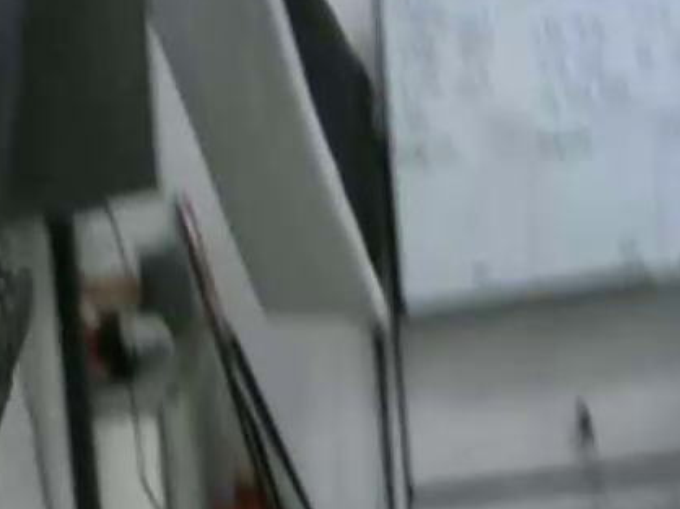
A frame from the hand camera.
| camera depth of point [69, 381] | 133.0 centimeters |
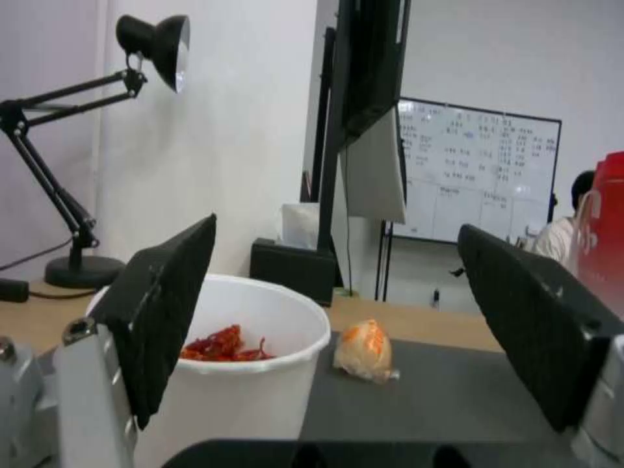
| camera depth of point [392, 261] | 311.6 centimeters |
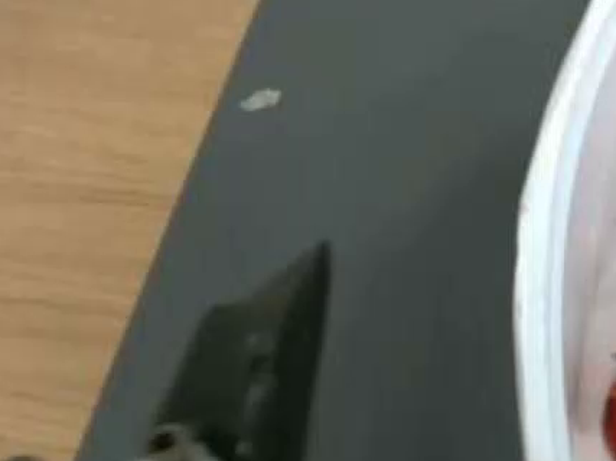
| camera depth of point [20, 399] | 21.3 centimeters |
